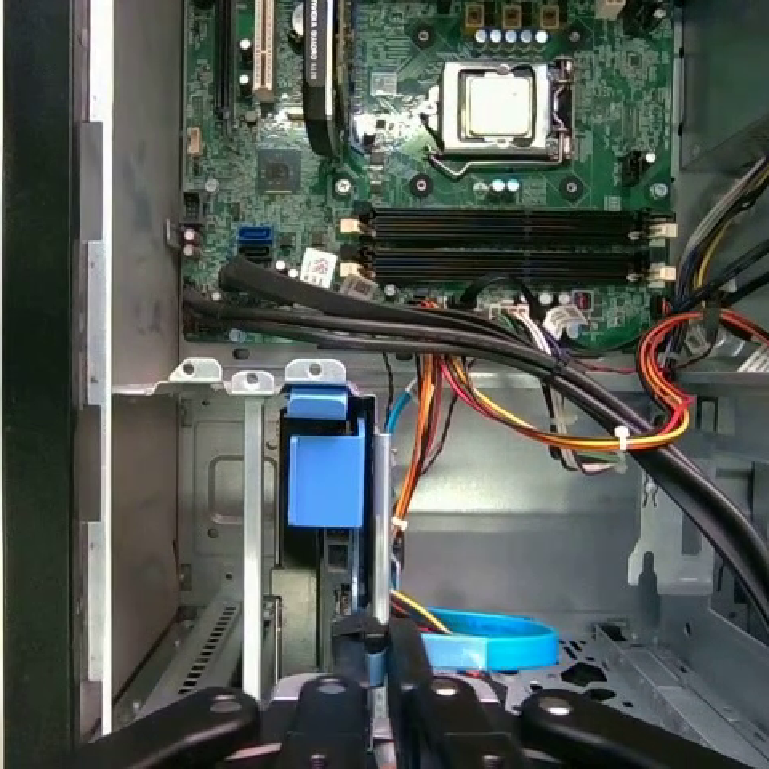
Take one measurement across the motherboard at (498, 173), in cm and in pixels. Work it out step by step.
True size ~ 24.4 cm
Edge pixels: (185, 173), (670, 173)
Size in the image = 670 - 185 = 485 px
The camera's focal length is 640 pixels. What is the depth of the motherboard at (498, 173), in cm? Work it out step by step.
Distance from the camera = focal length * true size / size in the image = 640 * 24.4 / 485 = 32.2 cm
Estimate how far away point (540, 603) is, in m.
0.34
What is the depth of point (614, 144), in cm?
31.5
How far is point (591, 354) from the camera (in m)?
0.32
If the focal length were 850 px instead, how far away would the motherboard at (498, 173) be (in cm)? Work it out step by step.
Distance from the camera = focal length * true size / size in the image = 850 * 24.4 / 485 = 42.8 cm
